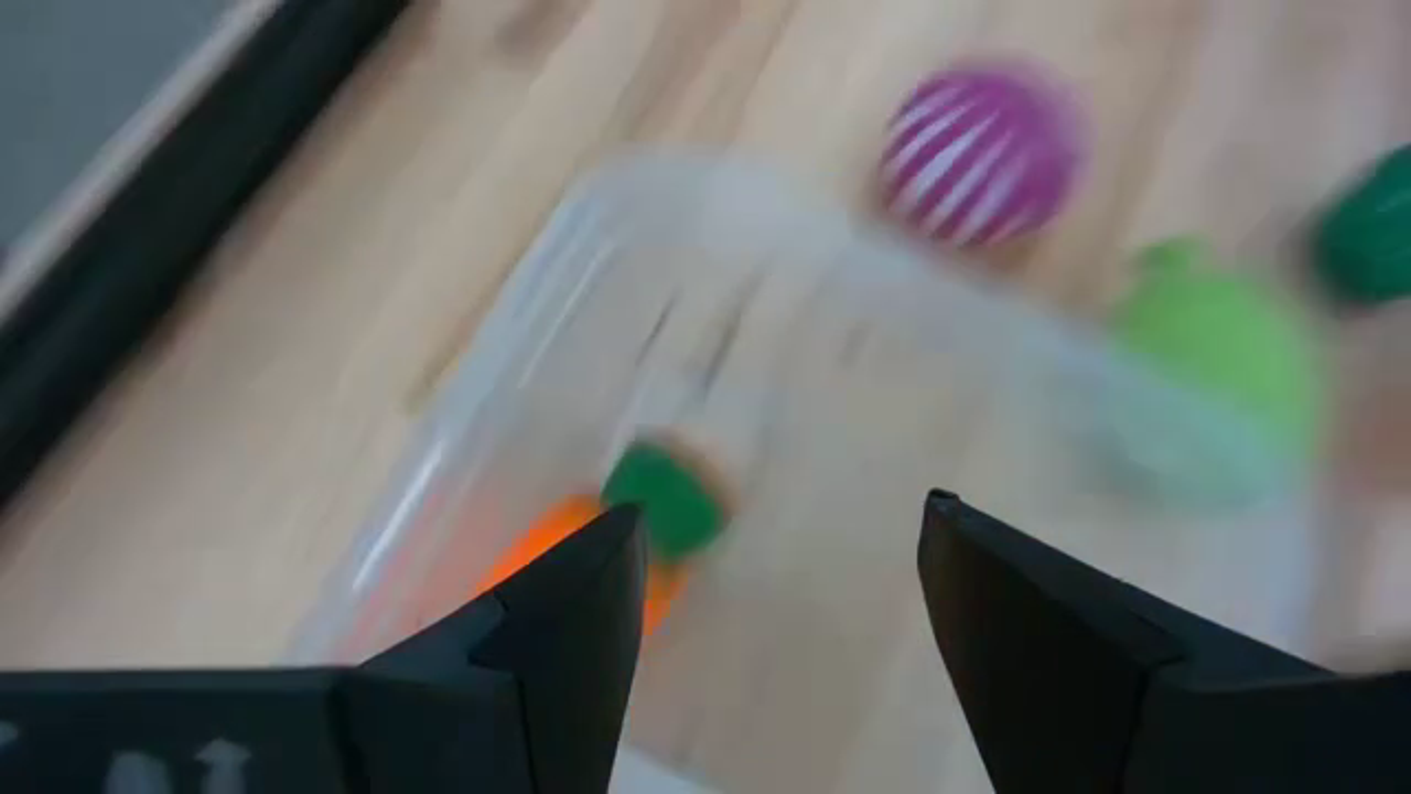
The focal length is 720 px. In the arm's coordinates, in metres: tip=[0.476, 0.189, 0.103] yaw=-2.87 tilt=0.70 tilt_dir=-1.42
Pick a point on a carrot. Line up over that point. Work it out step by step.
Carrot: pixel (671, 497)
Spot straight below the gripper: (716, 587)
Gap right in the picture ~ -0.014 m
Gap up in the picture ~ 0.016 m
Picture right, in the arm's axes = (cos(yaw), sin(yaw)) = (cos(-2.87), sin(-2.87)) = (-0.963, -0.268)
Picture up, in the arm's axes = (-sin(yaw), cos(yaw)) = (0.268, -0.963)
Move = gap right * picture right + gap up * picture up = -0.014 * (-0.963, -0.268) + 0.016 * (0.268, -0.963) = (0.018, -0.012) m
Goal = tip + move = (0.476, 0.189) + (0.018, -0.012) = (0.494, 0.177) m
Length of the move = sqrt(0.018**2 + (-0.012)**2) = 0.022 m
Lined up before the move (within 0.02 m)? 0.022 >= 0.02, so no
